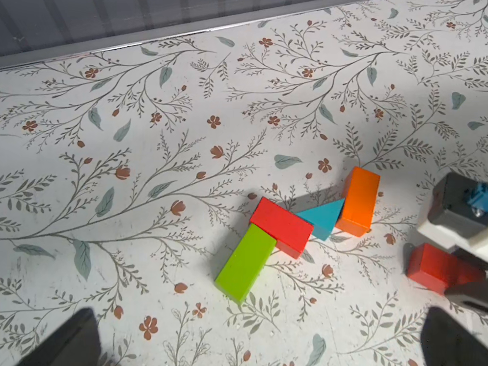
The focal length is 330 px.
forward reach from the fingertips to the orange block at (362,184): 8.9in.
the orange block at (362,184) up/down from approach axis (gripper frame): Down: 4.4in.
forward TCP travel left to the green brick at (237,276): 5.8in.
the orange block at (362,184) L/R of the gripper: Right.
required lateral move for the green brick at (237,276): Left.
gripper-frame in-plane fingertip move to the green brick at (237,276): Left: 0.7in, down: 5.9in.
